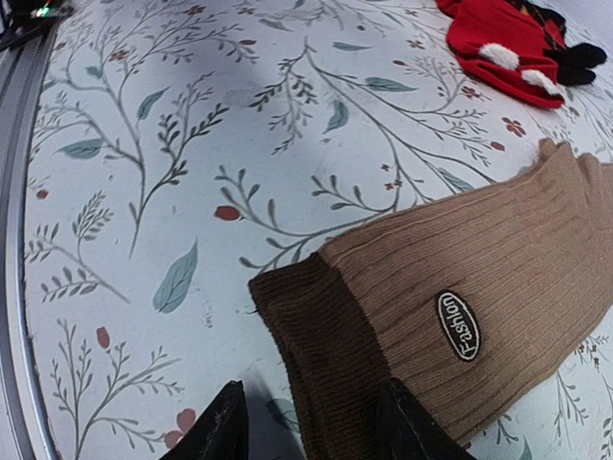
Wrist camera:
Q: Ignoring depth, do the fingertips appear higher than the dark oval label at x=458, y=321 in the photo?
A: No.
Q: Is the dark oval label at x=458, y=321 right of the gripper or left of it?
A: Relative to the end effector, the dark oval label at x=458, y=321 falls on the right.
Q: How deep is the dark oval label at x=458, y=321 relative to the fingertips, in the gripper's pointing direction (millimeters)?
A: The fingertips would come level with the dark oval label at x=458, y=321 after a forward move of 18 millimeters.
